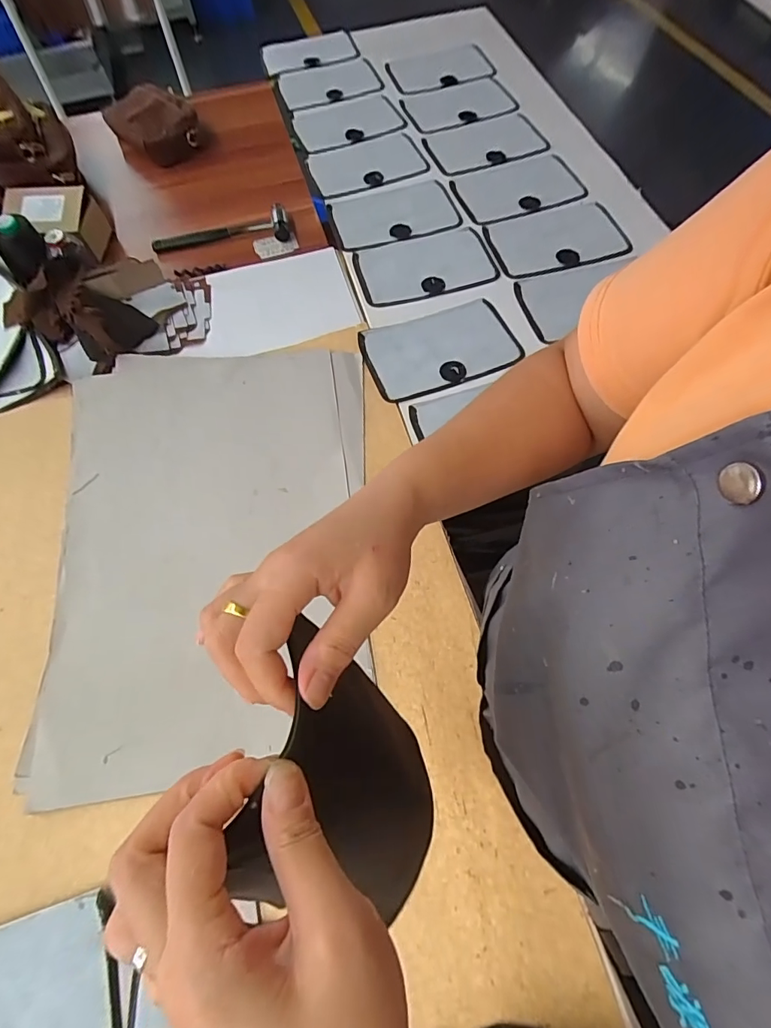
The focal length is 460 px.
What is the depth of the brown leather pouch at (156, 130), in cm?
91.9
